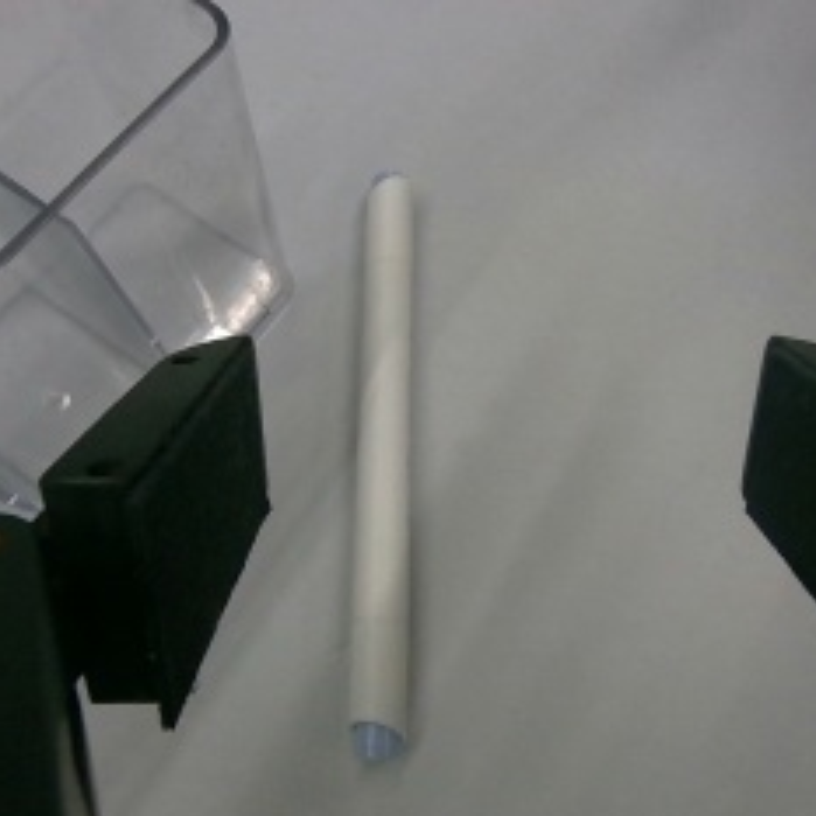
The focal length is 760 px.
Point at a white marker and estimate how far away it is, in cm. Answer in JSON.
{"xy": [379, 541], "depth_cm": 18.4}
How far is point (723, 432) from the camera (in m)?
0.20
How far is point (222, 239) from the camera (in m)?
0.16
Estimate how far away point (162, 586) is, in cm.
7.5
